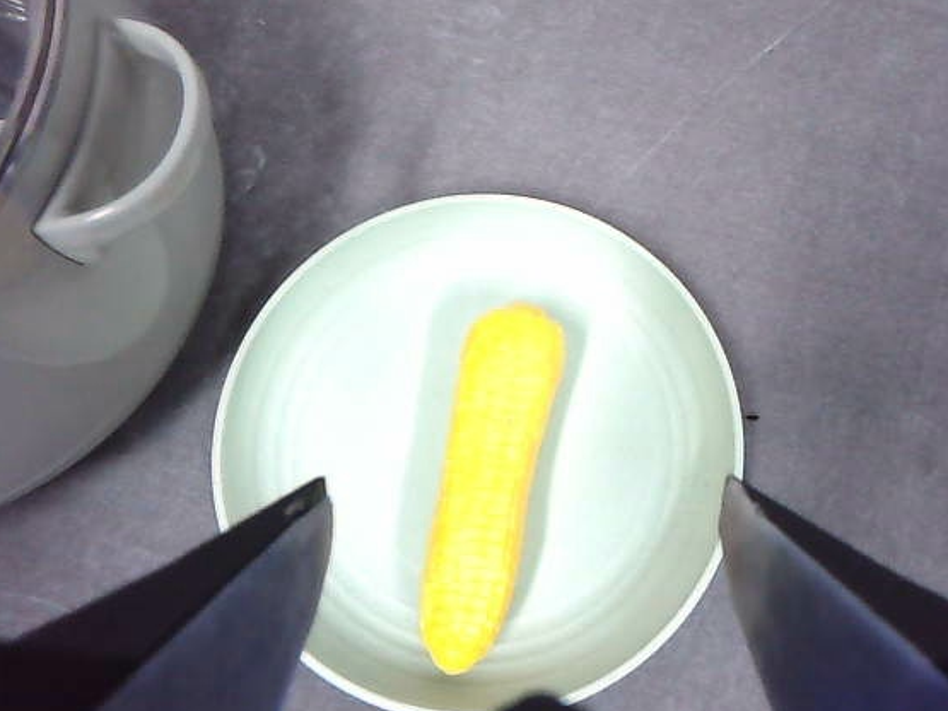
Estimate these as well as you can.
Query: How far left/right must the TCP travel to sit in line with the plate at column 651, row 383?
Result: Right: 5.2 cm.
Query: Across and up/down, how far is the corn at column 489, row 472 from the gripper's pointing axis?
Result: Left: 1.3 cm, down: 6.8 cm.
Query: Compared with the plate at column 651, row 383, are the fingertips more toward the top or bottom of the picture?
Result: Bottom.
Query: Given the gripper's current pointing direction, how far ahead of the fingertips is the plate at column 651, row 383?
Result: 17.6 cm.
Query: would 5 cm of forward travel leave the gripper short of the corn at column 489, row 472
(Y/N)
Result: Y.
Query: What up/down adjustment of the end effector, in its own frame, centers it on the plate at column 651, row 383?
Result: Down: 5.7 cm.
